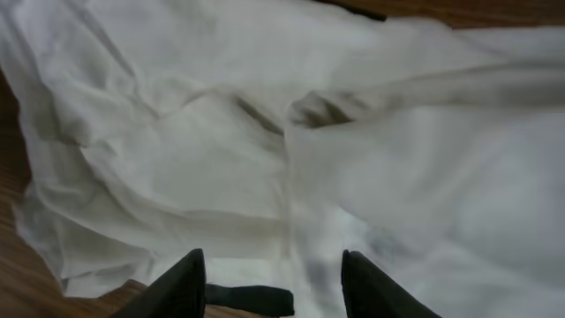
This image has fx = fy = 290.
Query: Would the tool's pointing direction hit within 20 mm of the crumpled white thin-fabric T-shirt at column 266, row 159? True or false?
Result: True
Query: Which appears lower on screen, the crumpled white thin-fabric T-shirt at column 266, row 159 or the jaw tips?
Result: The jaw tips
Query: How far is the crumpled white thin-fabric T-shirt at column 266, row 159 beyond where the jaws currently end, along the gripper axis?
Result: 7.0 cm
